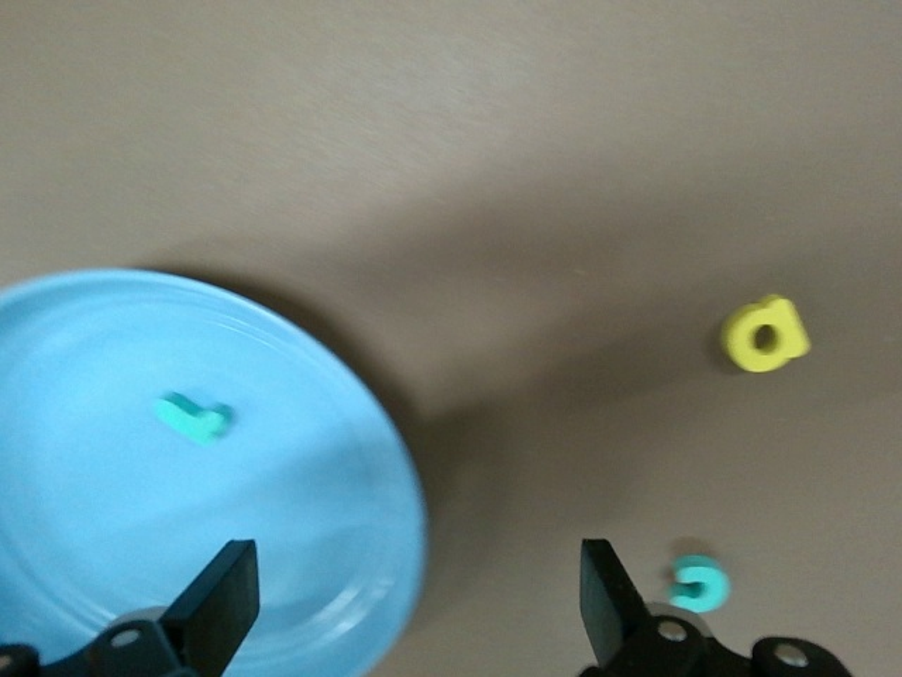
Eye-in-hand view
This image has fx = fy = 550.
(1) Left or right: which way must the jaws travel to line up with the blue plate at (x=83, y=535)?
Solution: left
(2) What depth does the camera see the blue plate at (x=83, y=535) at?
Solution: 22.8 cm
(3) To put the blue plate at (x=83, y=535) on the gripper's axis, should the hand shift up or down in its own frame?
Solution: down
